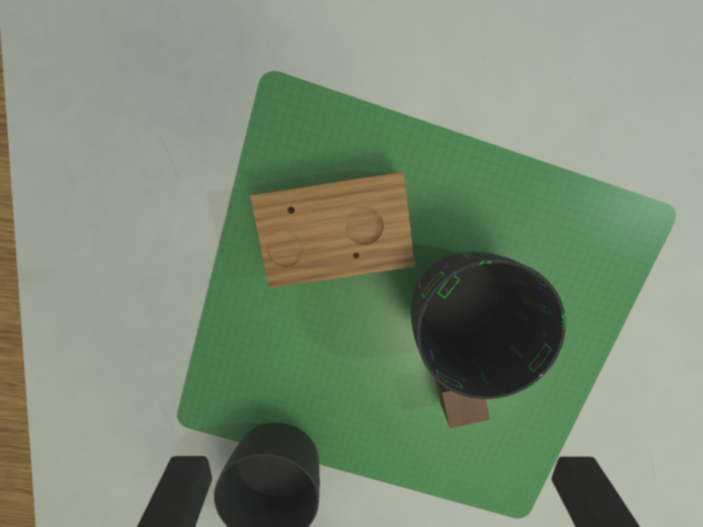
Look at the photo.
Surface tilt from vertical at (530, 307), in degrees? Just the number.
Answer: 8
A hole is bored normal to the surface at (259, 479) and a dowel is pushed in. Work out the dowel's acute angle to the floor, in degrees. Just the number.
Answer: 90
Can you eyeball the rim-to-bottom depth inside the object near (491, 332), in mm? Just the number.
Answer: 101
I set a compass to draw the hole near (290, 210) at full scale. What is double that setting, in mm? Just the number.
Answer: 7
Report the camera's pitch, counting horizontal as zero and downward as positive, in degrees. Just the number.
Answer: 78
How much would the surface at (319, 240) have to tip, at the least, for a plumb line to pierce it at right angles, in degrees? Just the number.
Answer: 0
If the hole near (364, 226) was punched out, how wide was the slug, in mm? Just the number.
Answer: 37
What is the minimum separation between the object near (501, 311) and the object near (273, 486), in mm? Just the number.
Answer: 182
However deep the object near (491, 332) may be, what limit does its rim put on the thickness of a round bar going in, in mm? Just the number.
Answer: 124
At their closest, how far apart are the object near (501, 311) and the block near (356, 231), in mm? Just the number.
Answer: 13
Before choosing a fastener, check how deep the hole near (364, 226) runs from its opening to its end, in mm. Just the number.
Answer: 6
